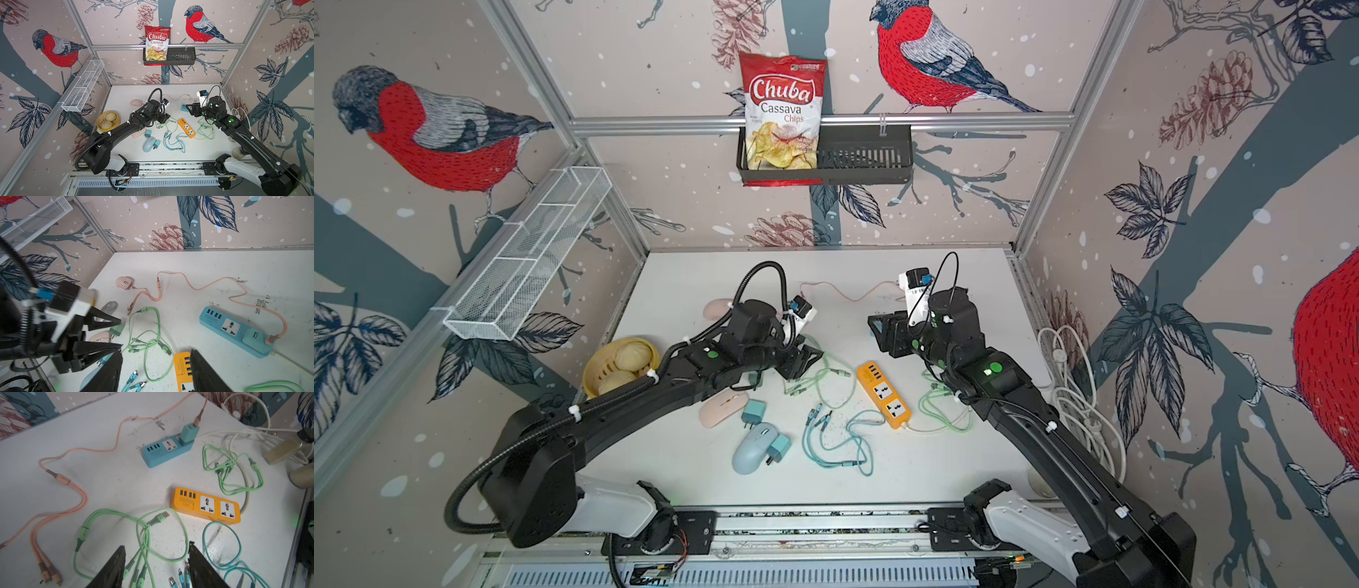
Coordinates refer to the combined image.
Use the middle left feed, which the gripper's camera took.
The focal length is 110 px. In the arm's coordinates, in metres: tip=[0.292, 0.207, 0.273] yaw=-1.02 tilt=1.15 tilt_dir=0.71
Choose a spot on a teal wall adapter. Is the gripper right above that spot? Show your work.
Teal wall adapter: at (254, 338)
Where the gripper would land: (187, 374)
Gap right in the image ≈ 0.146 m
Gap up in the image ≈ 0.050 m
Image right, in the arm's axes = (cos(yaw), sin(yaw)) = (cos(-1.02), sin(-1.02)) = (0.523, -0.852)
Image up, in the arm's axes = (-sin(yaw), cos(yaw)) = (0.852, 0.523)
Move = gap right × image right + gap up × image up = 0.146 × (0.523, -0.852) + 0.050 × (0.852, 0.523) = (0.119, -0.098) m
Target = tip + move = (0.292, 0.207) + (0.119, -0.098) = (0.411, 0.109) m
Length of the move = √(0.119² + (-0.098)²) = 0.154 m
Lined up (within 0.02 m)? 0.154 ≥ 0.02, so no
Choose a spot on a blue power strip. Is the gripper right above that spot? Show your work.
Blue power strip: at (219, 322)
Where the gripper would land: (187, 374)
Gap right in the image ≈ 0.104 m
Gap up in the image ≈ 0.106 m
Image right, in the arm's axes = (cos(yaw), sin(yaw)) = (cos(-1.02), sin(-1.02)) = (0.523, -0.852)
Image up, in the arm's axes = (-sin(yaw), cos(yaw)) = (0.852, 0.523)
Move = gap right × image right + gap up × image up = 0.104 × (0.523, -0.852) + 0.106 × (0.852, 0.523) = (0.145, -0.033) m
Target = tip + move = (0.292, 0.207) + (0.145, -0.033) = (0.437, 0.174) m
Length of the move = √(0.145² + (-0.033)²) = 0.149 m
Lined up (within 0.02 m)? 0.149 ≥ 0.02, so no
